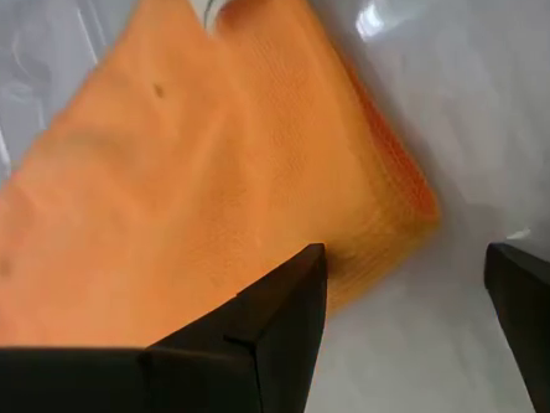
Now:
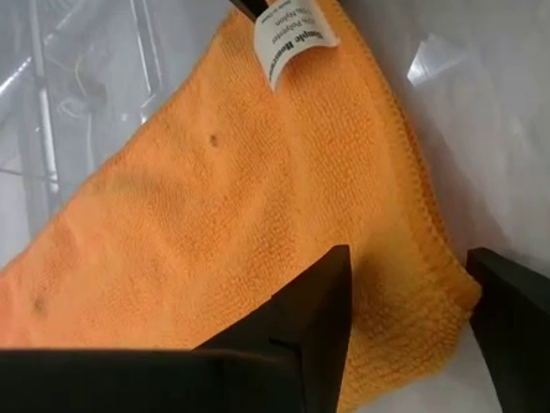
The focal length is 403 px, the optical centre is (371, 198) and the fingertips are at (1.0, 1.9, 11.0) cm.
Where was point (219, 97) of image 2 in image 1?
[159, 47]
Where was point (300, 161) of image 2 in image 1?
[244, 105]
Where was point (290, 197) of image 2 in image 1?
[238, 140]
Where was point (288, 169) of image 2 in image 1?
[232, 113]
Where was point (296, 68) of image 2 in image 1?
[231, 14]
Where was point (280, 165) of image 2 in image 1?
[225, 110]
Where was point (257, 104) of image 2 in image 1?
[196, 52]
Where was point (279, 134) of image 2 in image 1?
[221, 80]
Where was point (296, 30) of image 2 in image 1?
out of view
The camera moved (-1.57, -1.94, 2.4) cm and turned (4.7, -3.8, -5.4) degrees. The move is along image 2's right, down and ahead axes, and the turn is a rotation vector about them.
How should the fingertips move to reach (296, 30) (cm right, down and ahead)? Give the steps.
Same point in image 1: out of view, so can't triangulate
Depth by eye ≈ 11.2 cm
Right of the camera = (x - centre x) · depth / focal length = (296 - 371) · 11.2 / 403 = -2.1 cm
Down from the camera = (y - centre y) · depth / focal length = (30 - 198) · 11.2 / 403 = -4.7 cm
Offset = (right, down, depth) - fingertips = (-2.1, -4.7, 11.2) - (1.0, 1.9, 11.0) = (-3.1, -6.6, 0.2) cm
Between the fingers? no
